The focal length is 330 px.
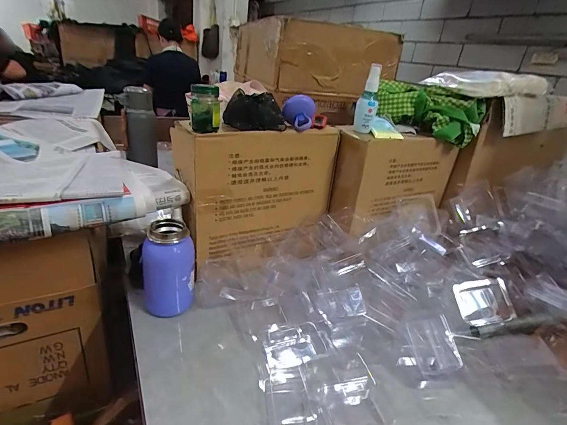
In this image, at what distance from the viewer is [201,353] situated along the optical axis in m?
0.473

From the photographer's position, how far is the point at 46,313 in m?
0.574

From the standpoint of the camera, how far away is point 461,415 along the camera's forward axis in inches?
17.03

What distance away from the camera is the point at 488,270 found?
63.1 centimetres

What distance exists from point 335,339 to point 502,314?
1.006 feet

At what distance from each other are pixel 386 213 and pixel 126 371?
63.4cm

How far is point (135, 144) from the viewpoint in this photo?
3.100ft

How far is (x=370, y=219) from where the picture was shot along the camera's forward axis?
0.670 m

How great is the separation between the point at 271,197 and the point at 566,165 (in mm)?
787

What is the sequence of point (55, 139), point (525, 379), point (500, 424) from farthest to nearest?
point (55, 139)
point (525, 379)
point (500, 424)

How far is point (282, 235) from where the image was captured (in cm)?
67.2

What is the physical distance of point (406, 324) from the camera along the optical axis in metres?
0.532

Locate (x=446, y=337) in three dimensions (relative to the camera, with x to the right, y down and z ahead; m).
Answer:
(0.255, 0.196, 0.525)

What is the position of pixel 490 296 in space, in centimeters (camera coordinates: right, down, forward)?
(36.6, 14.9, 59.1)

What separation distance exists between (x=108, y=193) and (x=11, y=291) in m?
0.234

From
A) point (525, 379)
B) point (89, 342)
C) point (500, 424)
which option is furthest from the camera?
point (89, 342)

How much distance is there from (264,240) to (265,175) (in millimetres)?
135

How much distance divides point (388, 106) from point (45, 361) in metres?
0.836

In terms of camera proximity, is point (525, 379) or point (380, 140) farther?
point (380, 140)

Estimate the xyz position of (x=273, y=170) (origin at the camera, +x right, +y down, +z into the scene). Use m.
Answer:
(-0.018, -0.075, 0.598)

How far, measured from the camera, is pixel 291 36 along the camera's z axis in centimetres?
74.1

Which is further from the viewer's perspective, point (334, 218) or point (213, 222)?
point (334, 218)

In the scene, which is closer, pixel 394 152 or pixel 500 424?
pixel 500 424
